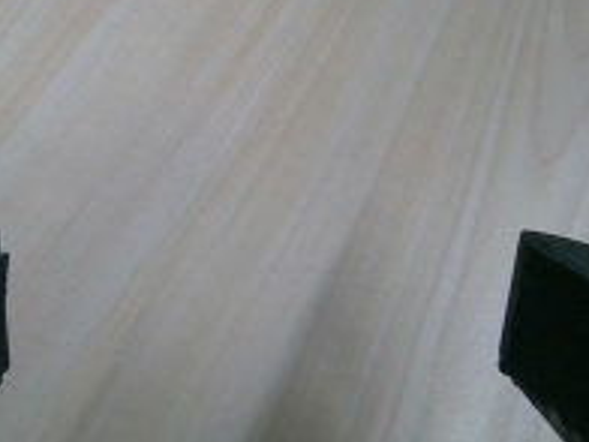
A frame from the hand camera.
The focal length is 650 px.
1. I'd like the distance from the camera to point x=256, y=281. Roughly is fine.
around 0.15 m
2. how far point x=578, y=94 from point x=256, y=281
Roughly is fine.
around 0.11 m
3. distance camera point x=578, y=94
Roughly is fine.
around 0.19 m
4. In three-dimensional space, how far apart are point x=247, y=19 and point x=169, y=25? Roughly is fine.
around 0.02 m
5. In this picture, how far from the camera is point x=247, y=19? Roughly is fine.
around 0.18 m
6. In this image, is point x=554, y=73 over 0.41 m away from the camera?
no
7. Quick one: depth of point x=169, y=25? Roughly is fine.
around 0.17 m
